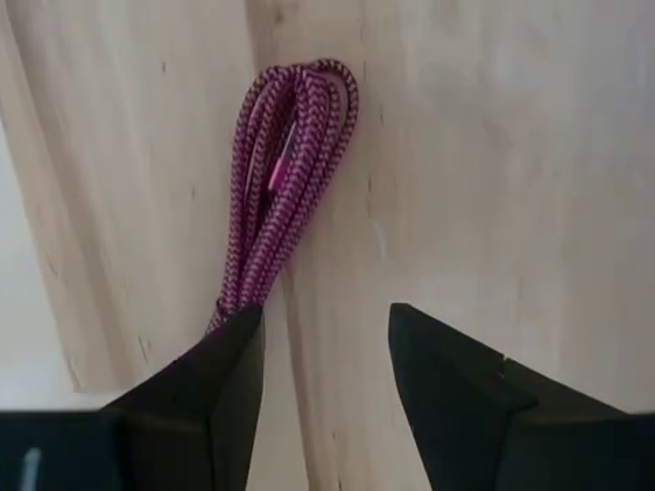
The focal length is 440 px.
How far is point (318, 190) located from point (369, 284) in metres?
0.038

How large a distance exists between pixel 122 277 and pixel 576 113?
0.160 m

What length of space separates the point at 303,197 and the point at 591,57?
93 millimetres

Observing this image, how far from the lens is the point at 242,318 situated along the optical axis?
0.094 m

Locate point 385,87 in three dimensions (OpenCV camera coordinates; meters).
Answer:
(0.018, -0.049, 0.139)

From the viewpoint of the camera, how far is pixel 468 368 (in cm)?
7.3

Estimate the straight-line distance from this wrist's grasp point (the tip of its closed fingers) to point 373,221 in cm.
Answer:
5.0

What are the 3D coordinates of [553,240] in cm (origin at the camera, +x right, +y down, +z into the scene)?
(7.2, -0.1, 14.8)

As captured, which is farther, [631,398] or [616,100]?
[631,398]

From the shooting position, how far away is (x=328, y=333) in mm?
160

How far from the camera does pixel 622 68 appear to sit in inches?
5.33

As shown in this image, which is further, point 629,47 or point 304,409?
point 304,409

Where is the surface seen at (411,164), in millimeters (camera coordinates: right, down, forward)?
(26, -26, 144)

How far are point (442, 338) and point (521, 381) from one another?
0.019 metres

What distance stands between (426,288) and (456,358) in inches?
3.05

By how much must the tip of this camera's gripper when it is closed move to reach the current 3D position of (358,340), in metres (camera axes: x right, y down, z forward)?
(0.010, 0.014, 0.050)

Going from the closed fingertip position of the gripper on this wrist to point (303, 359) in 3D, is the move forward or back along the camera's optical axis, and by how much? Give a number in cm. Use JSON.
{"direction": "forward", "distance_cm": 5.3}

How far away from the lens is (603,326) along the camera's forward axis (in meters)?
0.155

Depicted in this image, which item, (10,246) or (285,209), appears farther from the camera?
(10,246)

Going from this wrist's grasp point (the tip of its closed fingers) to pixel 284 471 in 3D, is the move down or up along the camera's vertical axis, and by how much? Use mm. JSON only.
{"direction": "down", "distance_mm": 71}

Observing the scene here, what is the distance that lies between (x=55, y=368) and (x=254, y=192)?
113 millimetres

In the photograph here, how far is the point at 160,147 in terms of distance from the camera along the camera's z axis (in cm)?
14.5

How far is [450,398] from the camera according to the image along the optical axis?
0.077m

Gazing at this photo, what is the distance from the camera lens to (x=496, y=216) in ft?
0.483

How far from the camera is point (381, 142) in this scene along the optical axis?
143mm
